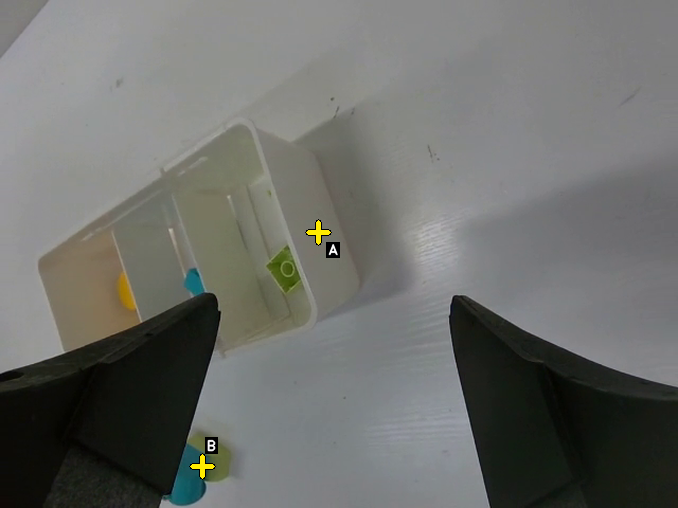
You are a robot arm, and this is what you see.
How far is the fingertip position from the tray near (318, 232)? about 14.8 centimeters
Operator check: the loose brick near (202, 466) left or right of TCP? left
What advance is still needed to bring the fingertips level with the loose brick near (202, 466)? about 1.6 centimeters
